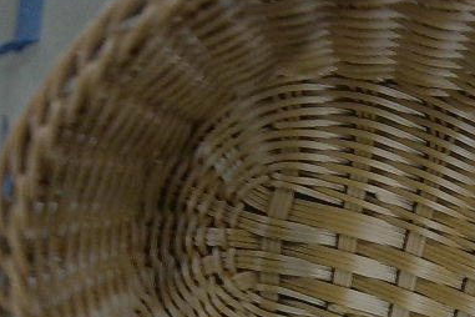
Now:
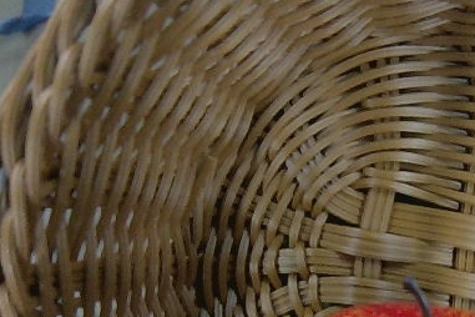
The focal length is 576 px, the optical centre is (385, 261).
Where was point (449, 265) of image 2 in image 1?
[333, 245]
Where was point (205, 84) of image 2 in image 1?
[153, 113]
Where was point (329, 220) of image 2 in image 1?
[245, 208]
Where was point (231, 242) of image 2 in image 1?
[171, 220]
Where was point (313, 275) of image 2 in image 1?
[232, 248]
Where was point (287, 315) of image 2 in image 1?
[212, 276]
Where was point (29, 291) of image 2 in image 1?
[28, 258]
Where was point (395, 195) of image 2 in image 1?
[294, 193]
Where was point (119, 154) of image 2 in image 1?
[90, 163]
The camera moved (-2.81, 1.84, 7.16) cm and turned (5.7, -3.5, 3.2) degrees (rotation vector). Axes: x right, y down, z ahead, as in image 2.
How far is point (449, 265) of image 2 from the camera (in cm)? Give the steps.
Match in image 1: (333, 245)
Lens distortion: small
Corrected for the turn = (333, 245) rotated by (-5.7, 3.5, -3.2) degrees = (369, 304)
Shift in x = 369 - 449 = -80 px
Pixels from centre = 369 - 385 = -16 px
Depth = (focal length * move right - pixels from centre * move ahead) / shift = (576 * (-2.81) - (-16) * 7.16) / (-80) = (-1618.56 - (-114.56)) / (-80) = -1504 / (-80) = 18.8 cm
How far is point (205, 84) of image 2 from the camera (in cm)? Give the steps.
Match in image 1: (153, 113)
Lens distortion: small
Corrected for the turn = (153, 113) rotated by (-5.7, 3.5, -3.2) degrees = (191, 187)
Shift in y = 187 - 84 = 103 px
Pixels from centre = 187 - 261 = -74 px
Depth = (focal length * move down - pixels from centre * move ahead) / shift = (576 * 1.84 - (-74) * 7.16) / 103 = (1059.84 - (-529.84)) / 103 = 1589.68 / 103 = 15.4 cm
